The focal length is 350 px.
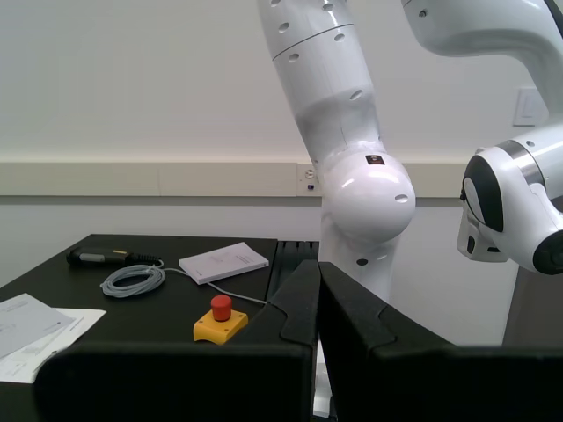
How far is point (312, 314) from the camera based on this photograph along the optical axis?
0.069 m

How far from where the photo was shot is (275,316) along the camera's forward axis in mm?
69

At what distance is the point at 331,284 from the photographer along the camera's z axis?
8.5 cm

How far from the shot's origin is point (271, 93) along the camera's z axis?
77.3 cm

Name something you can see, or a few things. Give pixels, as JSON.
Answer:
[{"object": "red button", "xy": [220, 319]}]

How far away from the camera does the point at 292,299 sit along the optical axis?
0.077 metres

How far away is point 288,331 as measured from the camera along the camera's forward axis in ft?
0.205

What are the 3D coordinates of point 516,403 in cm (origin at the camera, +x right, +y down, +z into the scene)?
(2.7, 2.2, 4.0)

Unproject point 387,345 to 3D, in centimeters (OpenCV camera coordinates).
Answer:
(1.8, 2.2, 5.7)

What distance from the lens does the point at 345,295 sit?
0.256 feet

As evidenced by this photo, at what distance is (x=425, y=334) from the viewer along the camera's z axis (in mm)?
62
